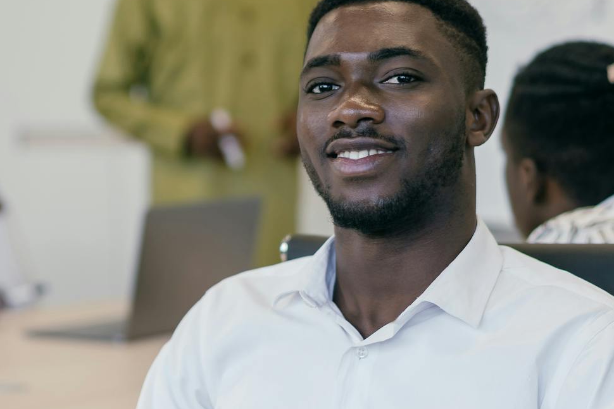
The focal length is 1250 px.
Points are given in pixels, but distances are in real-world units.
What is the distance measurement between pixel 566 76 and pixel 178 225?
37.5 inches

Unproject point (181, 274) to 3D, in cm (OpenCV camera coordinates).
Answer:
(-25, 14, 252)

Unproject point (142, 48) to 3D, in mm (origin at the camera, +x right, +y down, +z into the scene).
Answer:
(-502, -475, 3793)

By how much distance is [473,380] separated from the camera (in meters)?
1.19

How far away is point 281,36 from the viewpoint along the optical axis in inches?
147

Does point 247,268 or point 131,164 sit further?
point 131,164

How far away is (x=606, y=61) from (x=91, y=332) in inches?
52.2

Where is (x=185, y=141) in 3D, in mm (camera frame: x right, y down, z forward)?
(-344, -180, 3533)

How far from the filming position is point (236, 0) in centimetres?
372

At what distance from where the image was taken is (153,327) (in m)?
2.62

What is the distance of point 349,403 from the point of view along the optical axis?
48.3 inches

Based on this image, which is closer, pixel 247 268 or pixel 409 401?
pixel 409 401

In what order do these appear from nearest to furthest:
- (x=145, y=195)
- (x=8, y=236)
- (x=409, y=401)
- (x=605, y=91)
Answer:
1. (x=409, y=401)
2. (x=605, y=91)
3. (x=8, y=236)
4. (x=145, y=195)

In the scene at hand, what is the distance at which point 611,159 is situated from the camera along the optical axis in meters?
1.78

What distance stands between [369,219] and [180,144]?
2321 mm

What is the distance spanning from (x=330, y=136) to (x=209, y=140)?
89.5 inches

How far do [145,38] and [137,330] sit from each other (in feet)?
4.62

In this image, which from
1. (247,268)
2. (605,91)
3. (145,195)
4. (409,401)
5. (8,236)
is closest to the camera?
(409,401)

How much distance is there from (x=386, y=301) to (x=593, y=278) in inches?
9.5

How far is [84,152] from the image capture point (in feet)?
17.5

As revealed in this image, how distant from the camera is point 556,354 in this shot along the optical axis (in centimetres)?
117

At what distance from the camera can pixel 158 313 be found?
260 centimetres

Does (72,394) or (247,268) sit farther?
(247,268)
